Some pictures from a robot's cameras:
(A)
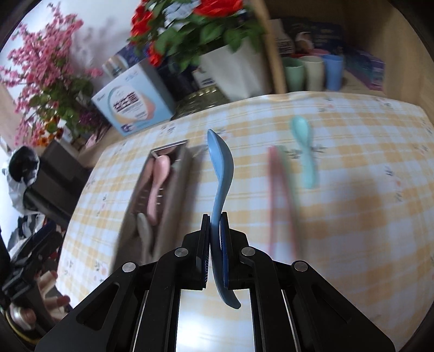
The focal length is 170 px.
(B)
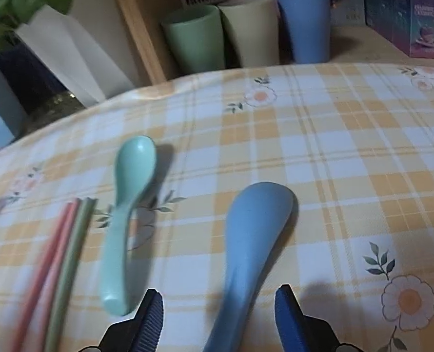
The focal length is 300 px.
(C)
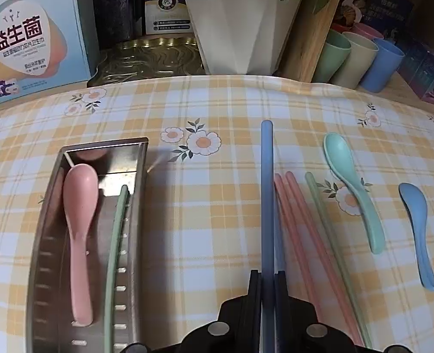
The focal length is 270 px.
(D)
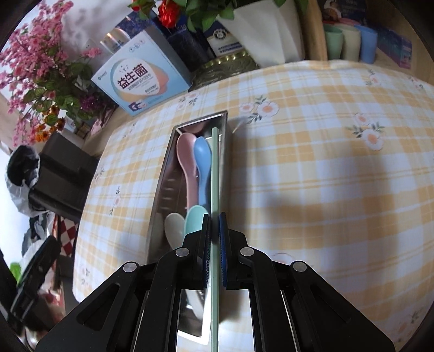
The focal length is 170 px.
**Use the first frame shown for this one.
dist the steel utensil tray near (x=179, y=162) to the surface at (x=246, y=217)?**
142 mm

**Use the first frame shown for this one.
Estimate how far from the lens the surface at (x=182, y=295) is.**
187 mm

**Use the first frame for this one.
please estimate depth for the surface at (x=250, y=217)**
224 mm

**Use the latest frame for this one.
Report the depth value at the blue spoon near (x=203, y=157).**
237 mm

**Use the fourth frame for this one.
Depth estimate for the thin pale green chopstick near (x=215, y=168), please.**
152 mm

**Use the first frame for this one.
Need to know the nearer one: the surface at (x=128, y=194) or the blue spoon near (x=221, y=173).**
the blue spoon near (x=221, y=173)

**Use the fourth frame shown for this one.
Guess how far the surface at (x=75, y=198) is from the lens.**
535 mm

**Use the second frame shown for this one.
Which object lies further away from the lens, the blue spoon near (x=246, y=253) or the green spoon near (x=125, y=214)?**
the green spoon

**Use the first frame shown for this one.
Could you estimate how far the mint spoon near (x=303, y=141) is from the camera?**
254 mm

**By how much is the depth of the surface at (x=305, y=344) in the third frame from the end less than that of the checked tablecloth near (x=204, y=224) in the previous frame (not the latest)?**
161 mm

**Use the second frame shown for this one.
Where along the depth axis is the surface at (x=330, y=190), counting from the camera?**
184 mm

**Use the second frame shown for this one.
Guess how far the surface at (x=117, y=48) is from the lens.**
336 mm

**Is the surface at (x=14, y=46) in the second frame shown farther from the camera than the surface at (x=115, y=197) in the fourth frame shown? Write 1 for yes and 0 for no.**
1

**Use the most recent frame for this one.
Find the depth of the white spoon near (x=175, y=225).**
204 mm

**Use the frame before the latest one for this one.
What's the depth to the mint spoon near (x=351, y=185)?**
255 mm

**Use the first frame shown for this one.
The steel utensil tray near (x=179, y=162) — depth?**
280 mm

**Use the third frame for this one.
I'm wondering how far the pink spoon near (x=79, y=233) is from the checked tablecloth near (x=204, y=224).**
115 mm

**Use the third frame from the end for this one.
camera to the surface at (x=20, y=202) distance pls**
274 mm

